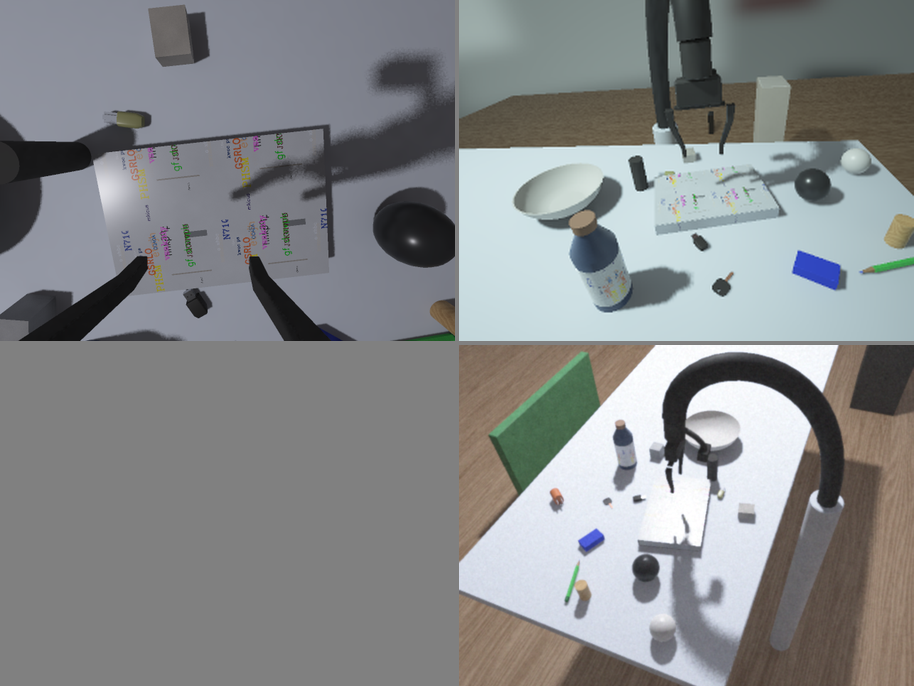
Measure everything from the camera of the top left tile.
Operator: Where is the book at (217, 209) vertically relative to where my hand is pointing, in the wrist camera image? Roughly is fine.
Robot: 8 mm up
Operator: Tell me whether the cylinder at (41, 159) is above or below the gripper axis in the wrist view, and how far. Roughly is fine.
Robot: 63 mm up
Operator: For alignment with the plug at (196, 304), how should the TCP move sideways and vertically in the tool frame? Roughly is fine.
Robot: 19 mm to the left; 116 mm down
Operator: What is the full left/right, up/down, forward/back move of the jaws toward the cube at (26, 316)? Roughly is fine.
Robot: 202 mm to the left; 111 mm down; 82 mm forward
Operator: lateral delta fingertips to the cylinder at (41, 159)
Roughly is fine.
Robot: 135 mm to the left
